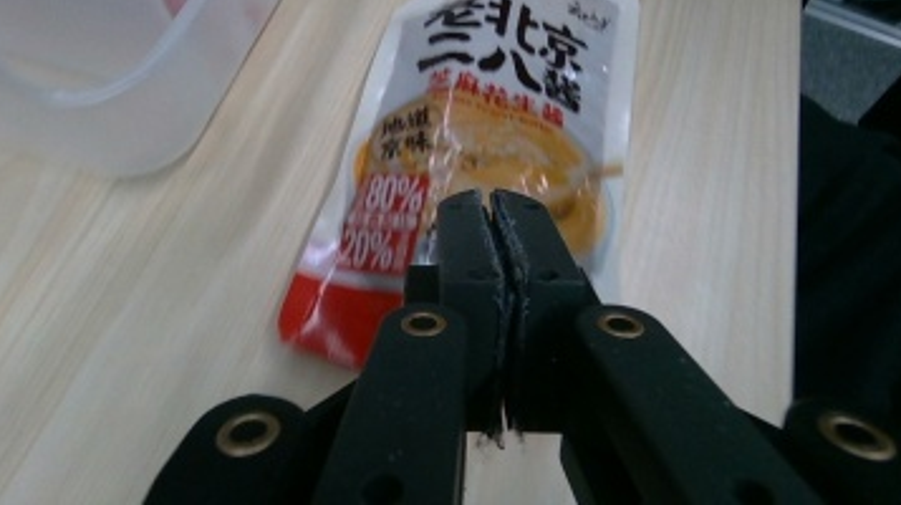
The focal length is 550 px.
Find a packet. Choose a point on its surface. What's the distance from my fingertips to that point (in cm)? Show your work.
Where the fingertips would meet: at (485, 238), depth ≈ 11.4 cm
Packet: at (495, 97), depth ≈ 16.8 cm
Forward = object depth − fingertip depth = 16.8 − 11.4 = 5.4 cm
Right of the fingertips ≈ 0.8 cm
Down from the fingertips ≈ -4.0 cm
Straight-line distance = √(forward² + right² + down²) = √(5.4² + 0.8² + (-4.0)²) = 6.8 cm
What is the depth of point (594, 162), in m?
0.172
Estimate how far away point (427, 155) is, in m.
0.157
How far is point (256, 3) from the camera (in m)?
0.174
